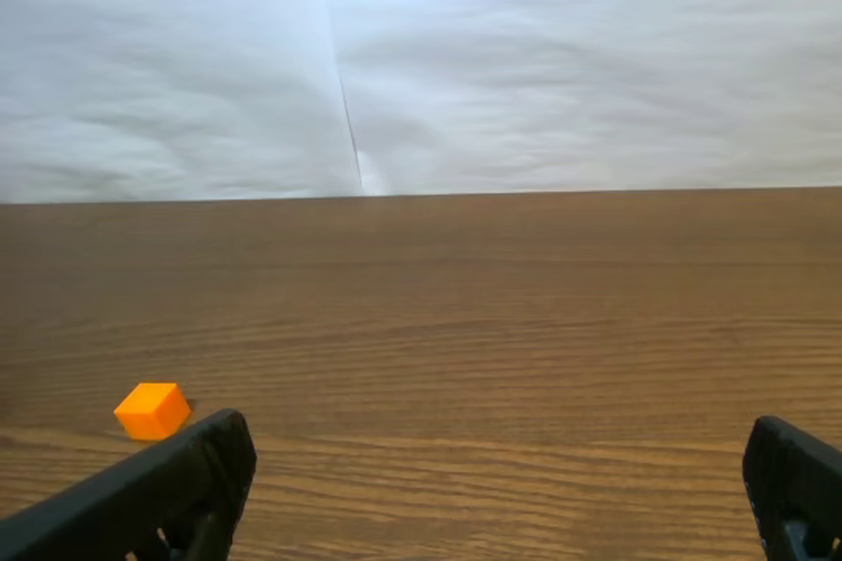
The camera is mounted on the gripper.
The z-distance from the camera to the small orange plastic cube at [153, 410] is 31.8 centimeters.
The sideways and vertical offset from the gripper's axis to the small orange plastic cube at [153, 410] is 21.8 centimeters to the left and 14.5 centimeters down.
